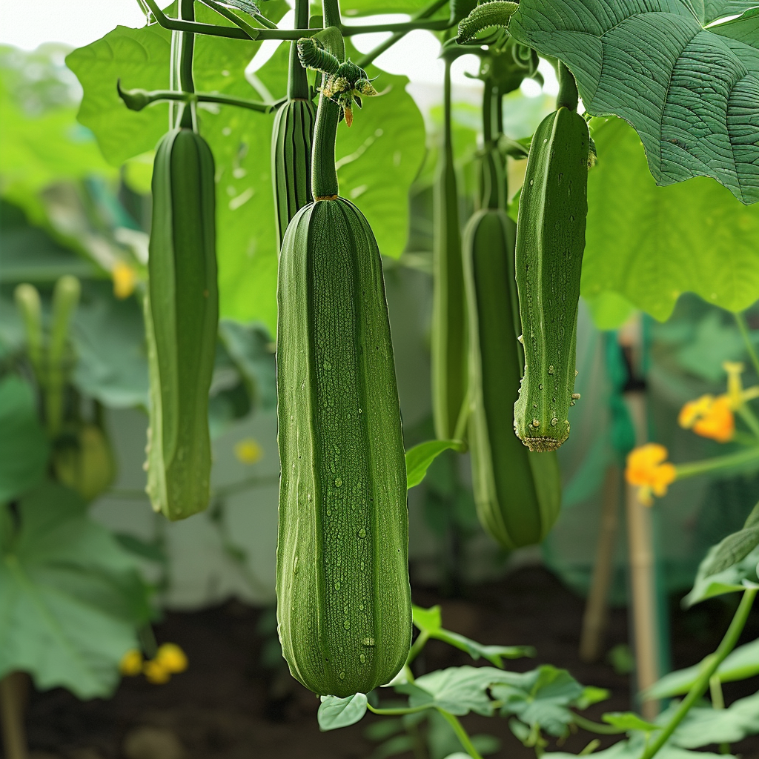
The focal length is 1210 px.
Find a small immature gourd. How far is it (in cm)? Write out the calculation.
Position in the image: (497, 371)
Edges: (485, 79), (516, 545)
Size in the image = √((516 − 485)² + (545 − 79)²) = 467 px
Real size ≈ 30.9 cm
Depth = focal length × real size ÷ size in the image = 1210 × 30.9 ÷ 467 = 80.1 cm
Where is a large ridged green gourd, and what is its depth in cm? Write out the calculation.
Position in the image: (341, 438)
Edges: (325, 7), (346, 693)
Size in the image = √((346 − 325)² + (693 − 7)²) = 686 px
Real size ≈ 37.4 cm
Depth = focal length × real size ÷ size in the image = 1210 × 37.4 ÷ 686 = 66.0 cm
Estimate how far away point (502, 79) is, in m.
0.824
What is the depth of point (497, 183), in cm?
81.8
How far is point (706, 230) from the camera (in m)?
0.902
